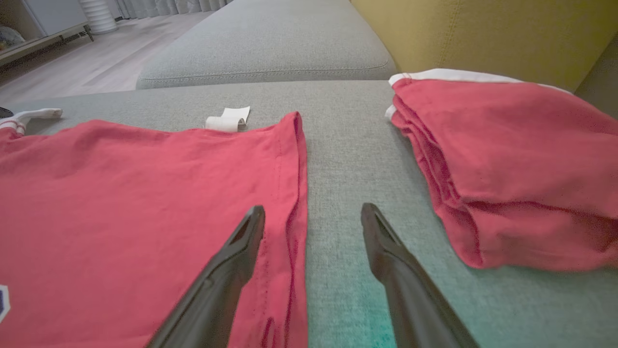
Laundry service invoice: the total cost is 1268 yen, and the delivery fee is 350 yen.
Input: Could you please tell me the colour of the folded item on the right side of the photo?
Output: The folded item on the right is mainly pinkish red.
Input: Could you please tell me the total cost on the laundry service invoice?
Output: 1268 yen
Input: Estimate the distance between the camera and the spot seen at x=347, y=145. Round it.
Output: Approx. 18 centimetres
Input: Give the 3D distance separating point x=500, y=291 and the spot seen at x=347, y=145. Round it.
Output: Approx. 13 centimetres
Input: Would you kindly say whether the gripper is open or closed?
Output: The gripper is open.
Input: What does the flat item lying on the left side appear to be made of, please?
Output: It appears to be made of fabric.
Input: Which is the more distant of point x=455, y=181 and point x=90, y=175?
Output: Point x=90, y=175
